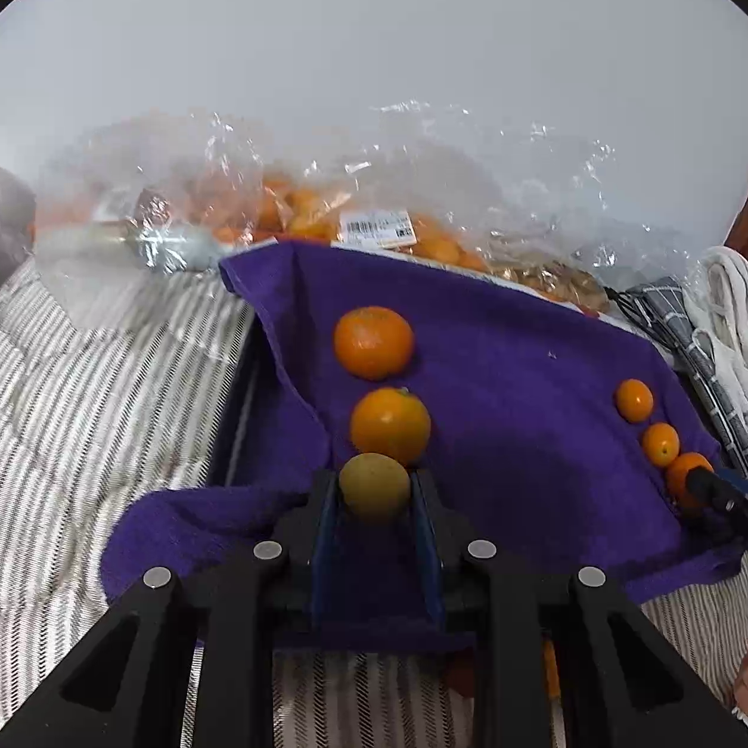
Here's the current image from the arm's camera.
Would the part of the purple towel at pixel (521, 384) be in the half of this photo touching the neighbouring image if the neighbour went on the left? no
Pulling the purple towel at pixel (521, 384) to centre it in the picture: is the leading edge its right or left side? left
